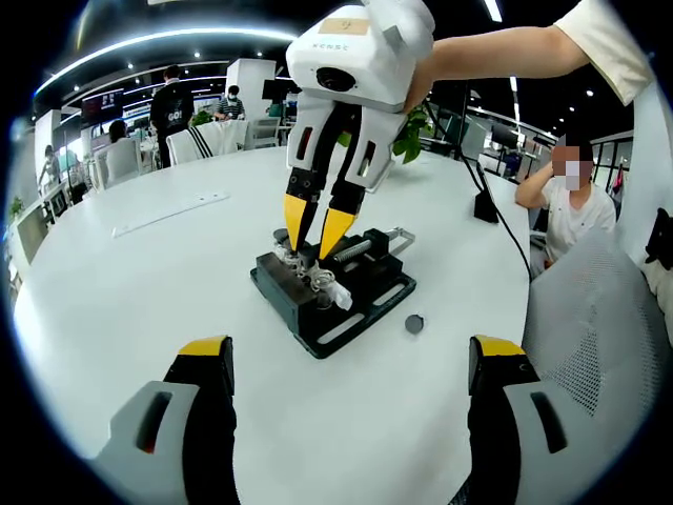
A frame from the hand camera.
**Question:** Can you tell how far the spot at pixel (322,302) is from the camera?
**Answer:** About 18 centimetres.

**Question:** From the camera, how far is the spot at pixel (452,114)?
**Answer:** About 143 centimetres.

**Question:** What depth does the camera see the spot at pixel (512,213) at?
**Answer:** About 60 centimetres.

